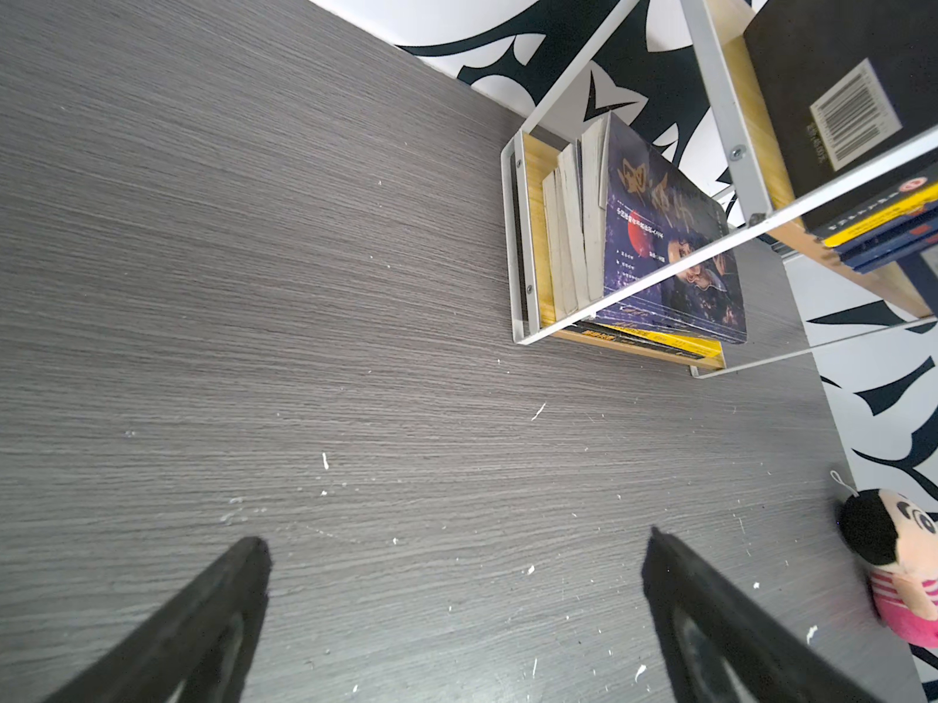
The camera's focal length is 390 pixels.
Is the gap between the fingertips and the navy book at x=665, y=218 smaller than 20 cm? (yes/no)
No.
